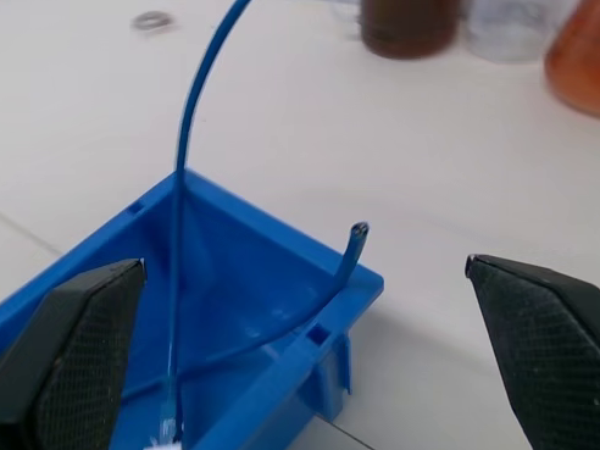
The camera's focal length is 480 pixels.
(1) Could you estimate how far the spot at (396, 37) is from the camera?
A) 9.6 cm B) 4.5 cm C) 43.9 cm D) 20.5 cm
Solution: C)
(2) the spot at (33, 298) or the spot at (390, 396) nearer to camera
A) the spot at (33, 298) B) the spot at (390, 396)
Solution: A)
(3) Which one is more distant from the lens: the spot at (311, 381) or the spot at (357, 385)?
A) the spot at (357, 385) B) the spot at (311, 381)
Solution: A)
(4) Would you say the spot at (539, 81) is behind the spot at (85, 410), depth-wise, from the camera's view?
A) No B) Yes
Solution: B)
